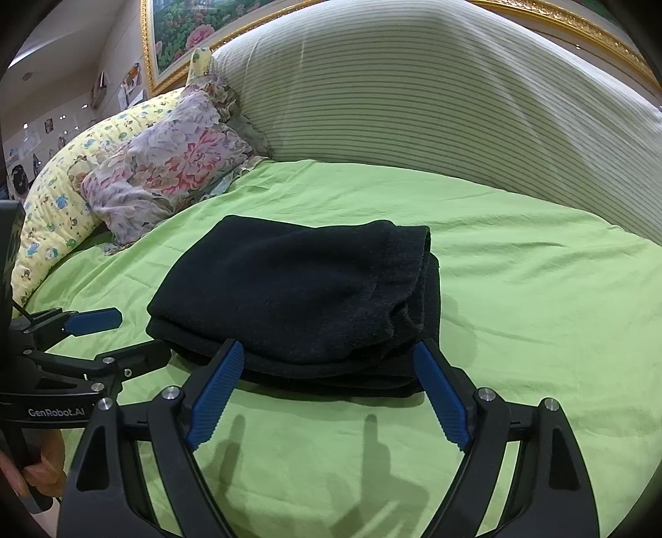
(1) Does the camera see the surface at <309, 59> from a shorter distance than the surface at <406, 421>?
[1] No
[2] Yes
Solution: 1
(2) What's the spatial distance between the surface at <406, 421> and the surface at <389, 207>?
[1] 27 centimeters
[2] 115 centimeters
[3] 56 centimeters
Solution: 1
(3) Less than 6 centimeters between the lens and the surface at <334, 470>?
[1] No
[2] Yes
Solution: 1
